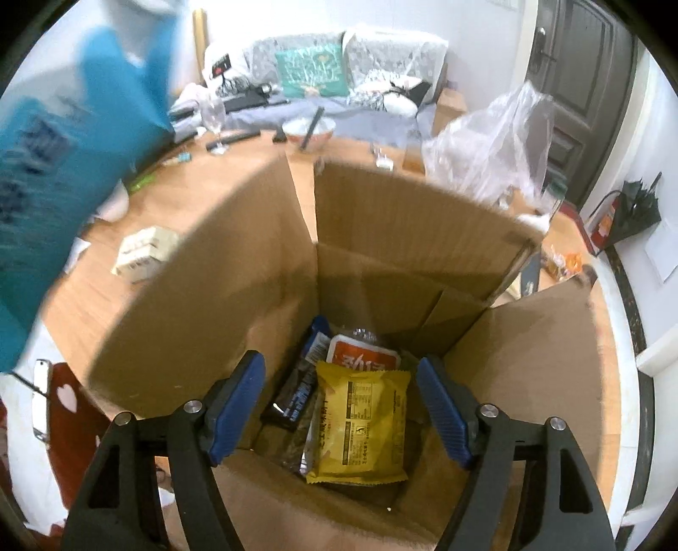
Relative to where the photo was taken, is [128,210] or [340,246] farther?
[128,210]

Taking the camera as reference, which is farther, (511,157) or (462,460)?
(511,157)

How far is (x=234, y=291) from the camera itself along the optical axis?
4.90 inches

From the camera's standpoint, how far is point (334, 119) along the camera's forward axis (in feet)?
3.309

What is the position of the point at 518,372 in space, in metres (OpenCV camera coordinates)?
(0.100, 0.046, 0.114)

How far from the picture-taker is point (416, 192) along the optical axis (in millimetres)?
121

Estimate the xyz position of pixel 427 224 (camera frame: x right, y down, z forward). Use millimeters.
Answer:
(49, -35, 134)

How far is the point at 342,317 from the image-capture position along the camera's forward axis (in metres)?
0.247

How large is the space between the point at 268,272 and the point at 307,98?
1.478 m

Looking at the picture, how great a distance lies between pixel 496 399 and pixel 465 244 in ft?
0.296

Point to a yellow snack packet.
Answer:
[360,428]

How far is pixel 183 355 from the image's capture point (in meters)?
0.098

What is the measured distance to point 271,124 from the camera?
0.996 metres

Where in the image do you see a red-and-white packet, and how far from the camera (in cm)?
[362, 358], 22.9 cm

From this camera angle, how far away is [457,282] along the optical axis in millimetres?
157

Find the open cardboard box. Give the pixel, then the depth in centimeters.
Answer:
(403, 237), 14.9 centimeters

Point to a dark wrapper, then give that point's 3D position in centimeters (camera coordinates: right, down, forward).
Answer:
[297, 394], at (-3.7, 9.5, 22.0)

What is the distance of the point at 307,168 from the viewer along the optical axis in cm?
47.4

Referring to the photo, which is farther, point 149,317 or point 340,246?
point 340,246

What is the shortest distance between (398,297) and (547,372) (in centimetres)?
12.0

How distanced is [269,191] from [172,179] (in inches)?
20.42
